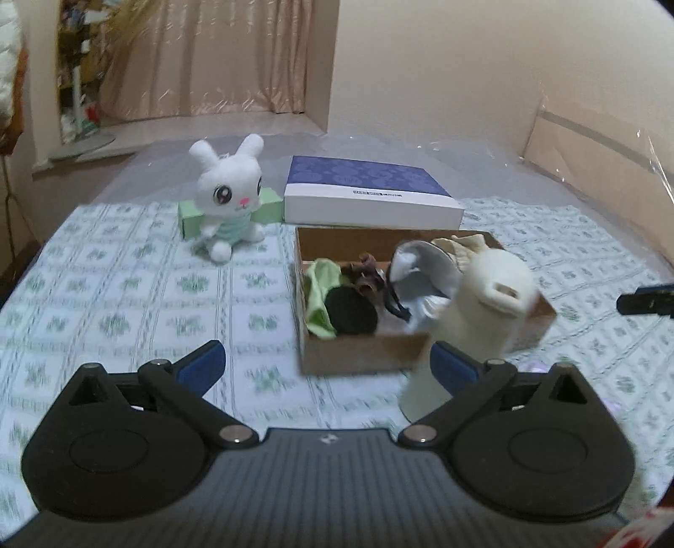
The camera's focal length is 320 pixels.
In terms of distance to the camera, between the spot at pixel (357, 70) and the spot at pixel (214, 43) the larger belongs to the spot at pixel (214, 43).
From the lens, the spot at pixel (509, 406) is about 0.073 metres away.
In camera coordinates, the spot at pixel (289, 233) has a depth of 0.565 metres.
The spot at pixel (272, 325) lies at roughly 0.377 metres from the camera.
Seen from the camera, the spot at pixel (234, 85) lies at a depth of 1.682 metres.
